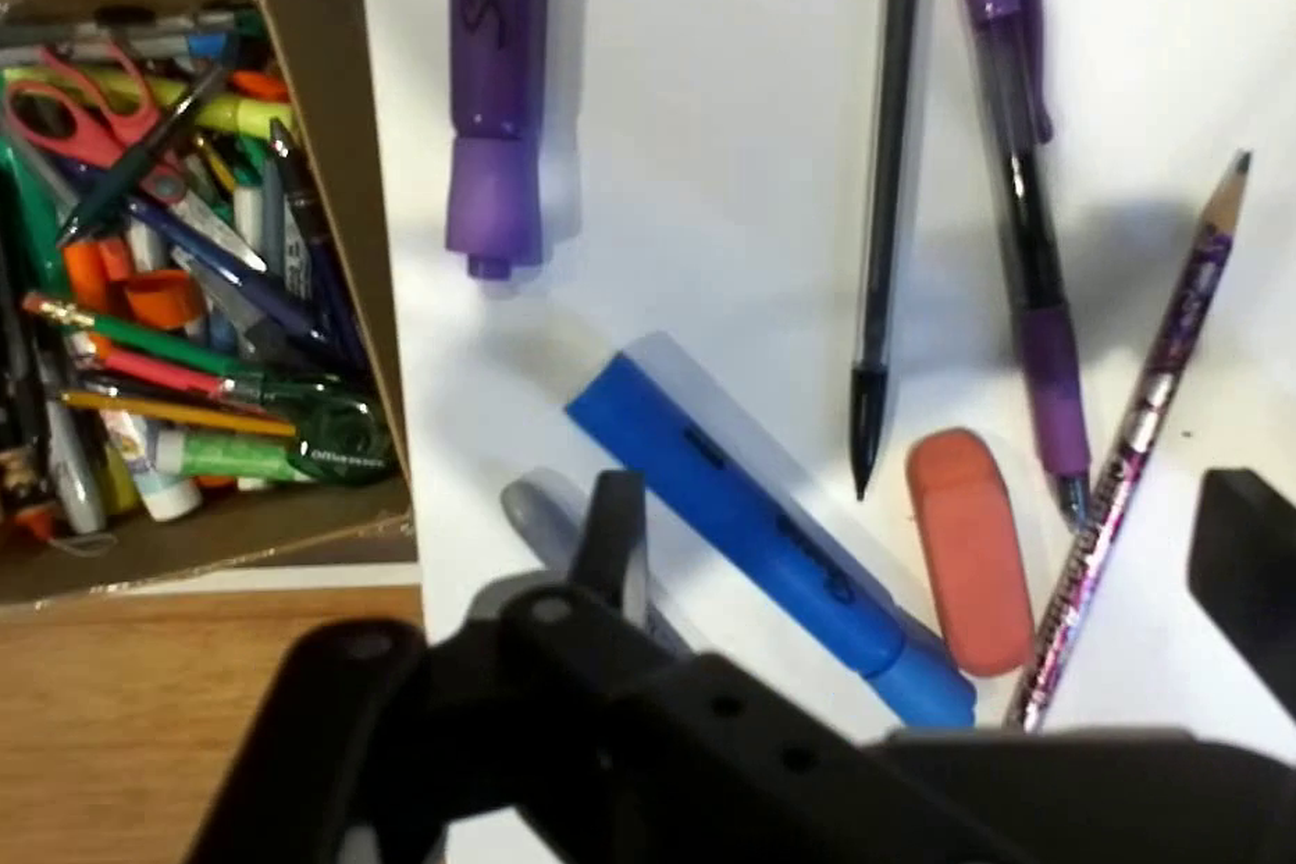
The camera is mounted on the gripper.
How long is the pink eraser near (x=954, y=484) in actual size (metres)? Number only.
0.062
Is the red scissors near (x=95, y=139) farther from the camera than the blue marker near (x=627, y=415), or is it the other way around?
red scissors
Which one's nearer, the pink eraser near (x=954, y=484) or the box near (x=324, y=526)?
pink eraser
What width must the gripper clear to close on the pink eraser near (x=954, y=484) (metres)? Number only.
0.022
